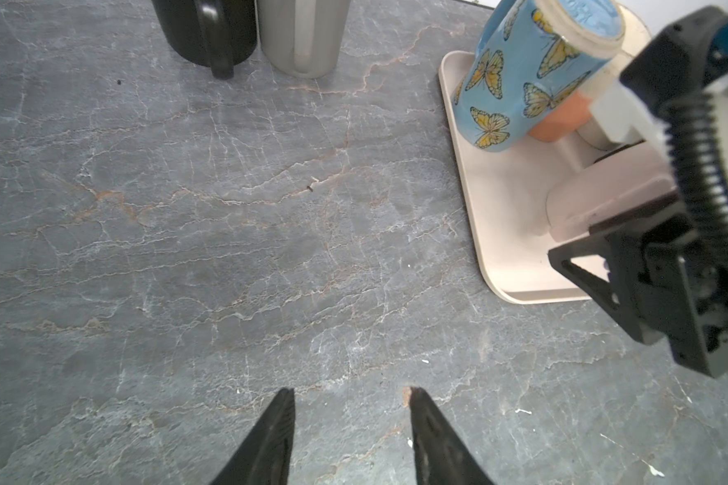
Tap the butterfly mug at (512,73) on its right side, camera view. Does the butterfly mug at (512,73) end up closer or farther, relative to the black mug at (188,26)?
(A) closer
(B) farther
A
To approach the black mug at (188,26) from its side facing away from the gripper, should you come in from the right or left, in the camera's view?
(A) right
(B) left
B
